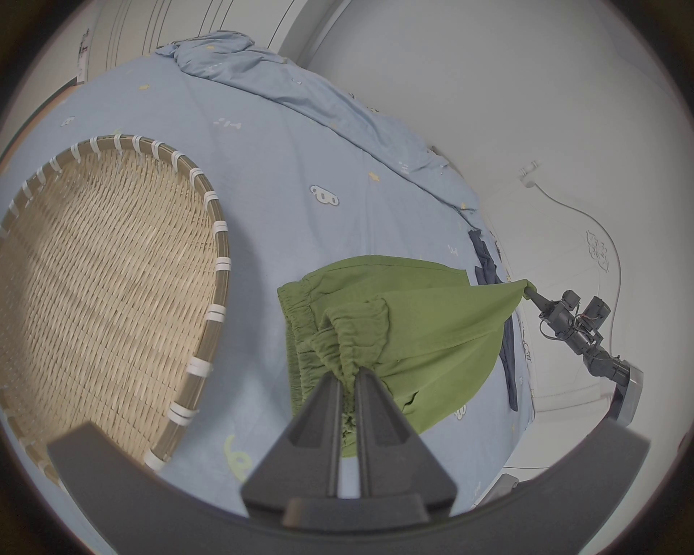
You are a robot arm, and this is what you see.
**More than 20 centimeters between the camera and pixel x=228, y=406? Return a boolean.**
False

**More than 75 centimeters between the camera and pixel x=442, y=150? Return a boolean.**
True

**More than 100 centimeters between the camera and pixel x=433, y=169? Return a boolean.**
False

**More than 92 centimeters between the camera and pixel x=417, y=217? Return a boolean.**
False

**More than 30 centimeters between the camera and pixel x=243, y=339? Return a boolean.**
False

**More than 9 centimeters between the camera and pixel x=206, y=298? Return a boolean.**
True

